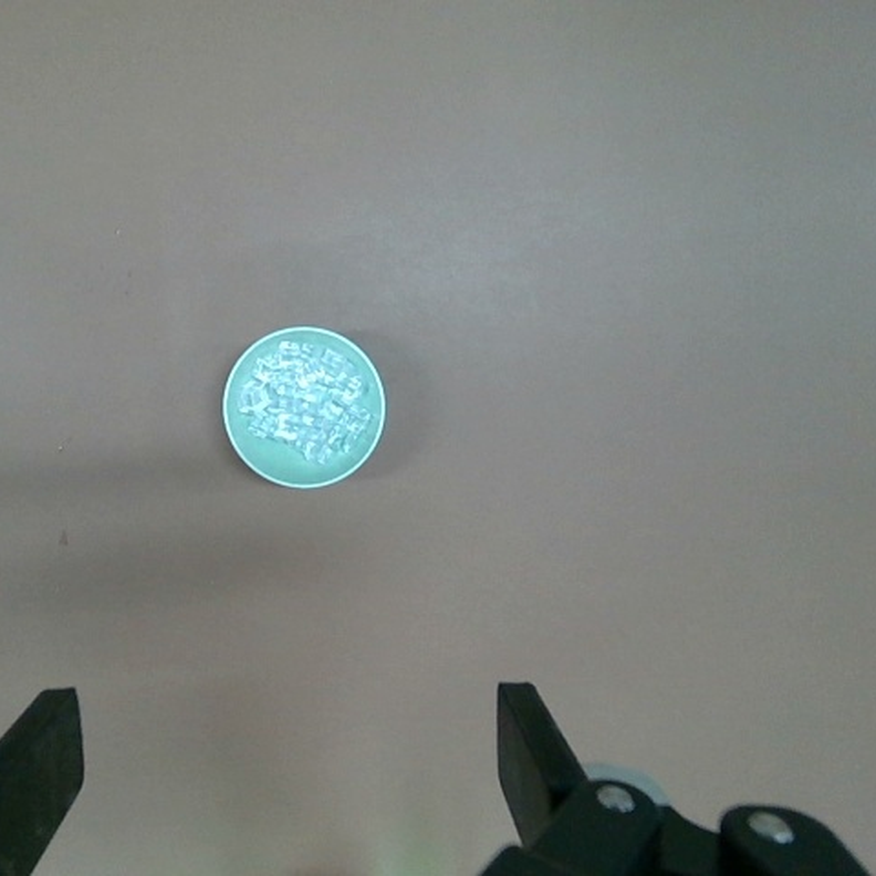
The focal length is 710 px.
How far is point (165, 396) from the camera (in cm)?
63.8
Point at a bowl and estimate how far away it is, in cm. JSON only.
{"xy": [232, 409], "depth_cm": 60.2}
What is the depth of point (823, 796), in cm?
69.5
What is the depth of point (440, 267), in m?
0.621
